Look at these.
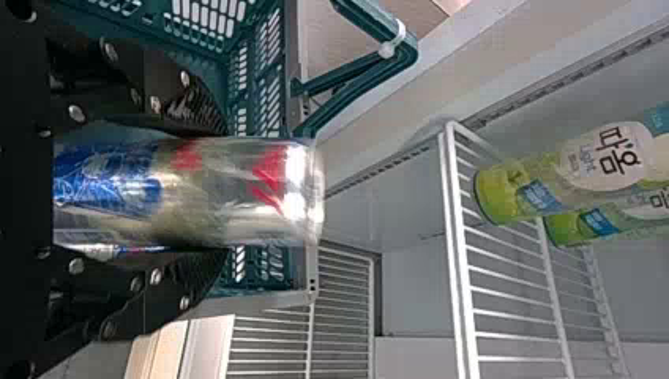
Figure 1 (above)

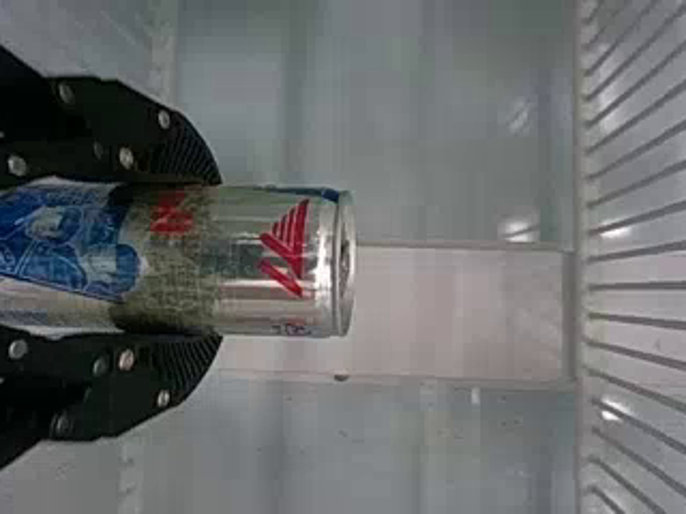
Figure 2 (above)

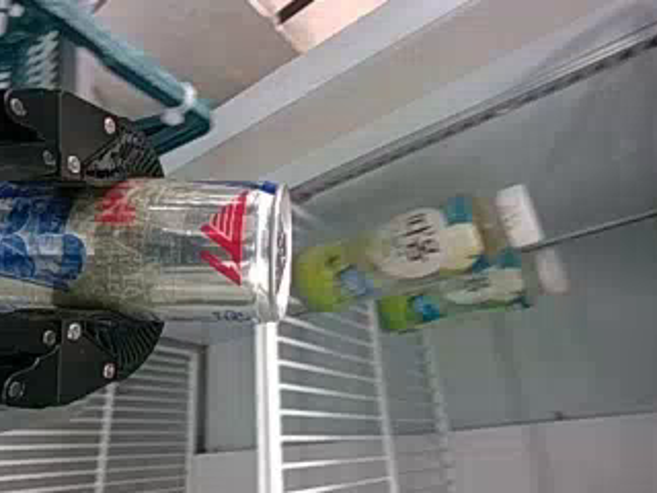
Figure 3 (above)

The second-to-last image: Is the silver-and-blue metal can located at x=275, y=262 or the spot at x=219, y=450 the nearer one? the silver-and-blue metal can located at x=275, y=262
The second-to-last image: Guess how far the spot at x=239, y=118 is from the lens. 0.324 meters
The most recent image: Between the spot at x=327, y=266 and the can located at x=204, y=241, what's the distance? 0.199 meters
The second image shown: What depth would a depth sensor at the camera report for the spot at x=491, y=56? 0.308 meters
